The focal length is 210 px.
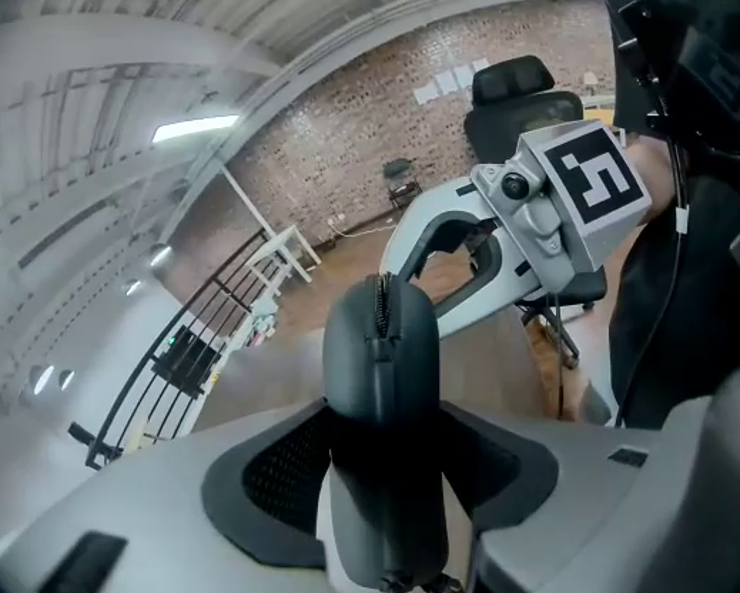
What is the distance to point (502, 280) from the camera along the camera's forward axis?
0.142 meters

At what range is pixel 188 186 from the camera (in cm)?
331.0

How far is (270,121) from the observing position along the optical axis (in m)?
2.671

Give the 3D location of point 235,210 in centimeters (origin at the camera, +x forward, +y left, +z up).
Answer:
(372.3, 267.2, 168.5)

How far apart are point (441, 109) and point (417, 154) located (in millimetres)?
762

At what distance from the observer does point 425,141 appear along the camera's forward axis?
2682mm

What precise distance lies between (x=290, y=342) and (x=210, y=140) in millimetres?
3929

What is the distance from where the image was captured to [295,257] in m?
3.882

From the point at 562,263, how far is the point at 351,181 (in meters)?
3.656

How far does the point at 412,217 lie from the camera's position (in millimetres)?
156

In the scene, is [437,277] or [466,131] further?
[437,277]

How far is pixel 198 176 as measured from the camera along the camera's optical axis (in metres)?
3.223

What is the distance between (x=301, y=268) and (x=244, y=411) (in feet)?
8.549

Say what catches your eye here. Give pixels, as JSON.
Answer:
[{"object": "case", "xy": [381, 399]}]

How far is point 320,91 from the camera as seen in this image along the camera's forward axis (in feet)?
7.695

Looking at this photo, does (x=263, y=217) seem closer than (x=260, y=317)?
No

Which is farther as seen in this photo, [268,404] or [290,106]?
[290,106]

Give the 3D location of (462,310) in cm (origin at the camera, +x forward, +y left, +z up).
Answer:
(15.1, -6.8, -1.0)
